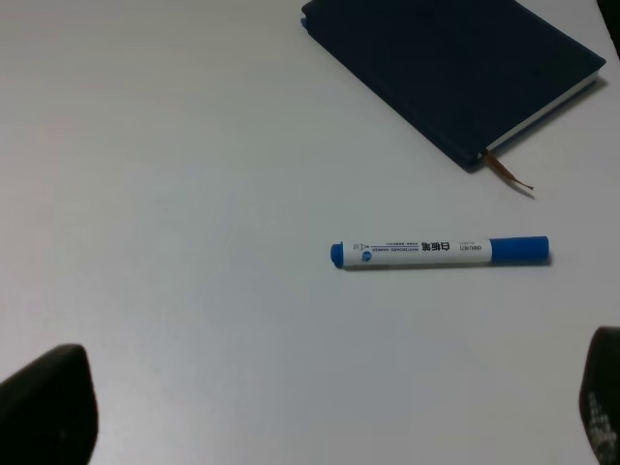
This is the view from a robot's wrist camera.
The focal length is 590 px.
- Is the closest approach of the TCP's axis to the pen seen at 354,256 within 5 centimeters?
1) No
2) Yes
- 1
- What is the projected distance from the fingertips to the notebook seen at 472,72 along the approach direction?
1) 76.3 centimeters
2) 19.1 centimeters
3) 152.7 centimeters
4) 38.2 centimeters
- 4
- Teleop check — nudging the hand 10 centimeters forward, would it still be short of the pen?
1) No
2) Yes
- 2
- If I wanted my jaws lined up with the notebook seen at 472,72, how far would I slide sideways?
1) 12.4 centimeters left
2) 12.4 centimeters right
- 2
